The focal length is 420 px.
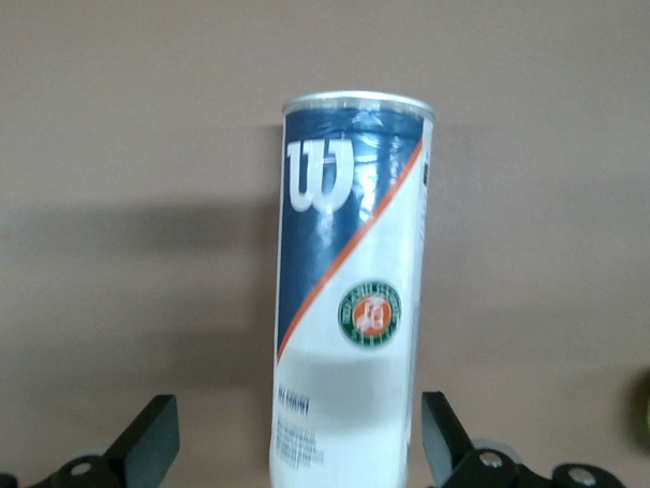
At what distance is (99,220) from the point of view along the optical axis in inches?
9.58

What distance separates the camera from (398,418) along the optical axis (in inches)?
7.51

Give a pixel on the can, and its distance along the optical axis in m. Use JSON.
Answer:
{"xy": [349, 301], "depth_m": 0.177}

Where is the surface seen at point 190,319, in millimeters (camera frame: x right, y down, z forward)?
(-81, 45, 250)

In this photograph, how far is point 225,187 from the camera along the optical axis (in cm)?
24.6

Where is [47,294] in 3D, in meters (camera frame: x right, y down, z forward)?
(-0.164, 0.030, 0.245)

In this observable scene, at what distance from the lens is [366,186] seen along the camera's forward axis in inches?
6.79

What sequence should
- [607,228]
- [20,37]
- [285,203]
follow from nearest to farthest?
[285,203]
[20,37]
[607,228]

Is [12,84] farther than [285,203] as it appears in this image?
Yes

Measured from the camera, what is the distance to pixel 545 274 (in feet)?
0.85

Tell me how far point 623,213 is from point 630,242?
19 millimetres

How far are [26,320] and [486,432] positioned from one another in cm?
29.3

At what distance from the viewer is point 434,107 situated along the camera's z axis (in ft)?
0.81

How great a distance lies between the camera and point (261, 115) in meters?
0.24

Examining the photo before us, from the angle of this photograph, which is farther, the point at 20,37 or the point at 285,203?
the point at 20,37

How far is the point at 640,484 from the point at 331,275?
0.890 feet

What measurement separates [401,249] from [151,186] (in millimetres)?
153

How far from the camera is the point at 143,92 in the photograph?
23.9 centimetres
